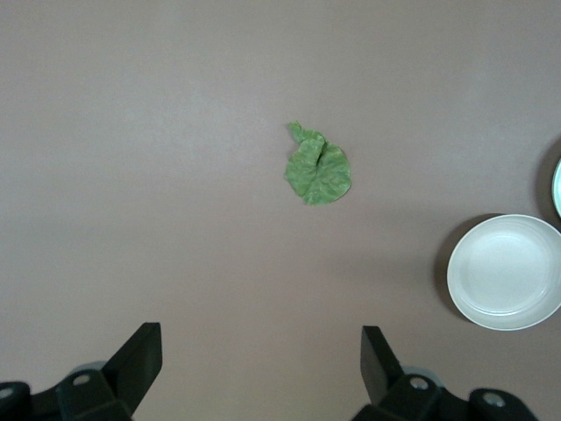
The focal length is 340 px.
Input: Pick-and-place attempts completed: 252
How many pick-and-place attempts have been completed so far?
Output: So far, 252 pick-and-place attempts have been completed.
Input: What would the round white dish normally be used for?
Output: Holding or serving food
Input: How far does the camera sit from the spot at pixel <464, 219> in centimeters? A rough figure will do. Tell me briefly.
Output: Maybe 57cm.
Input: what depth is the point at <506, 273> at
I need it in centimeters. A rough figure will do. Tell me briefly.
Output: Maybe 57cm.
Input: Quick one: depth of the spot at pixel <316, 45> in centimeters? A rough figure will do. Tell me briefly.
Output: That's 55cm.
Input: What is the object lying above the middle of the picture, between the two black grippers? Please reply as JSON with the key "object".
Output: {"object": "green leaf"}
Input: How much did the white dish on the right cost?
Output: I can't tell what the dish cost from a photo.
